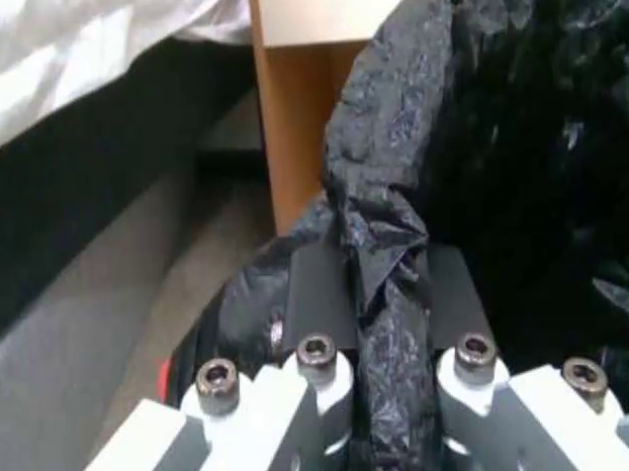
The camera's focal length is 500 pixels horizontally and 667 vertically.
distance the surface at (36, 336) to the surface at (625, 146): 466 millimeters
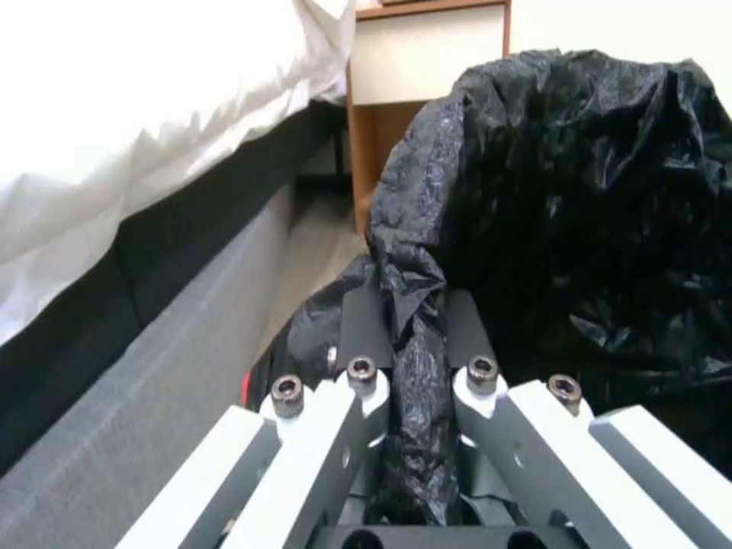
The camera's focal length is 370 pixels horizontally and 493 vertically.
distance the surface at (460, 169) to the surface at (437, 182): 16 millimeters
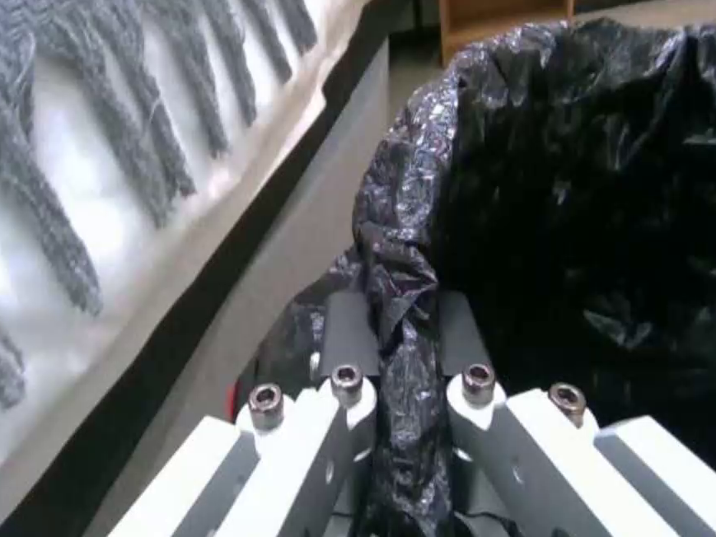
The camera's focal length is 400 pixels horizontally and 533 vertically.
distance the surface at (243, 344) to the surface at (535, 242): 368 millimeters
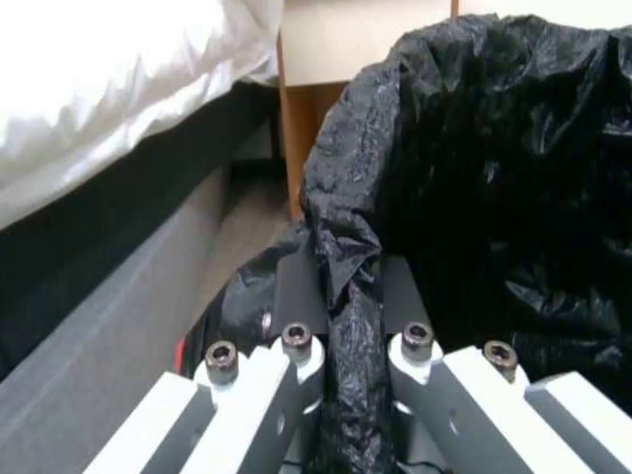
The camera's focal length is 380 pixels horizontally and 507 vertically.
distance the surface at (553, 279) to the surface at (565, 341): 26 millimeters
